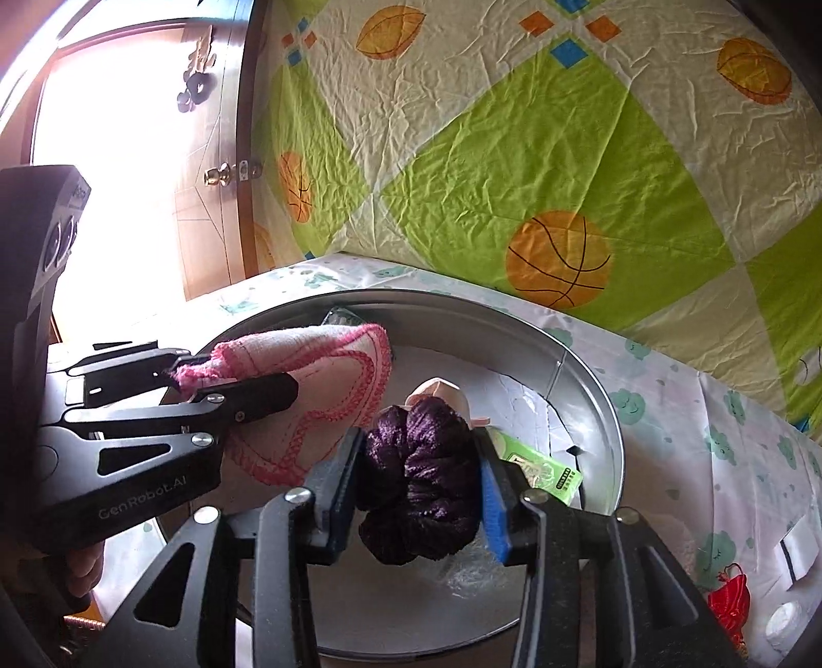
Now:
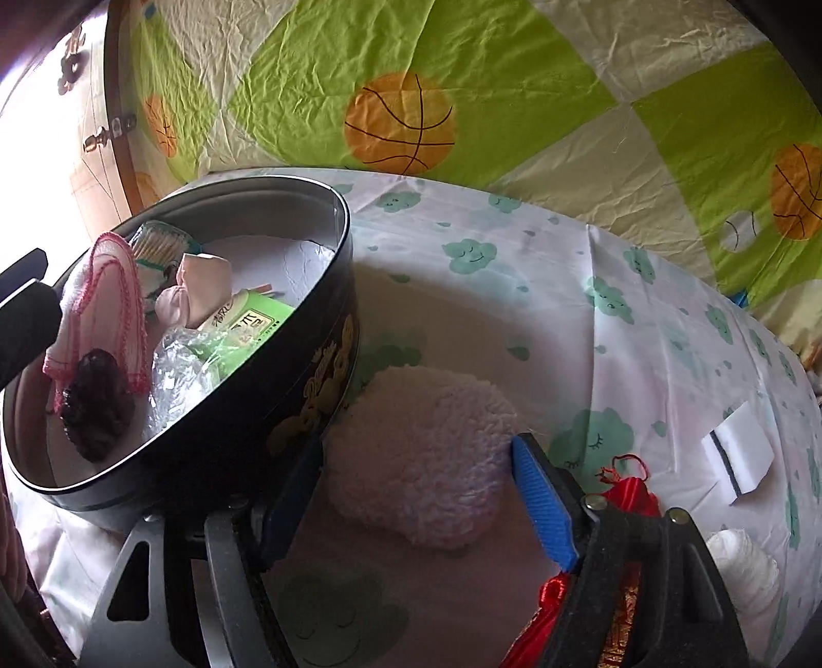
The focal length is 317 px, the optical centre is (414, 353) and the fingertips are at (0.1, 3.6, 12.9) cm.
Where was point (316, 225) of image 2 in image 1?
[516, 362]
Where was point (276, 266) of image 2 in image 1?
[479, 396]
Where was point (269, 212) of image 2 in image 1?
[465, 336]
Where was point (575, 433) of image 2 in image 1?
[706, 550]
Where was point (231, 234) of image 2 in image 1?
[414, 344]
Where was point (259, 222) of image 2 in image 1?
[449, 341]
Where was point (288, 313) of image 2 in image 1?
[549, 463]
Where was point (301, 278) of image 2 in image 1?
[513, 416]
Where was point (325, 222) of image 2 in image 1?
[530, 364]
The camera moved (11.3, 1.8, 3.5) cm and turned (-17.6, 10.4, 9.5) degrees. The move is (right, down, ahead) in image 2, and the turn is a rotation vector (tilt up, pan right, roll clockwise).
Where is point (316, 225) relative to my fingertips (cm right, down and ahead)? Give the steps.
Match in image 1: (516, 362)
Lens distortion: too large to triangulate
Depth by eye ≈ 21.4 cm
Right of the camera ≈ -7.3 cm
Down from the camera ≈ -9.6 cm
From the fingertips = (right, down, depth) − fingertips = (-7.3, -9.6, 21.4) − (0.1, 3.6, 12.9) = (-7.4, -13.2, 8.5) cm
If I closed now, would that point be between the fingertips? no
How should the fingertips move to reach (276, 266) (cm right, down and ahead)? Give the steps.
Match in image 1: (479, 396)
Lens distortion: too large to triangulate
Depth by eye ≈ 22.0 cm
Right of the camera ≈ -10.6 cm
Down from the camera ≈ -6.7 cm
From the fingertips = (right, down, depth) − fingertips = (-10.6, -6.7, 22.0) − (0.1, 3.6, 12.9) = (-10.7, -10.3, 9.1) cm
If I closed now, would that point be between the fingertips? no
